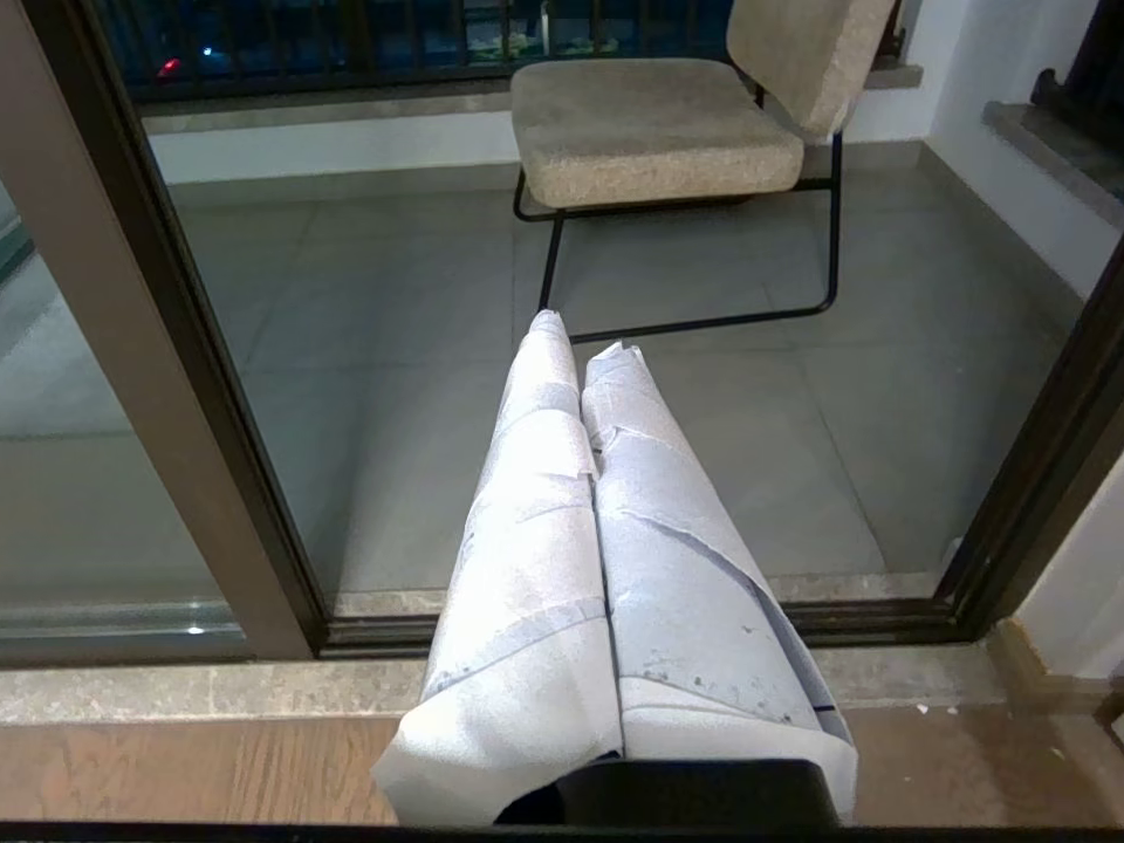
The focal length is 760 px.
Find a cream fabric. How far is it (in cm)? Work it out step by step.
Location: (644, 130)
Edge pixels: (516, 138), (770, 119)
Apparent size = sqrt((770 - 516)^2 + (138 - 119)^2) = 255 px
Physical size ≈ 52.0 cm
Depth = focal length * physical size / apparent size = 760 * 52.0 / 255 = 155.0 cm
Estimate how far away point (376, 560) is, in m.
1.30
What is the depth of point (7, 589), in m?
1.26
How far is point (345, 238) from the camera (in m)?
2.04
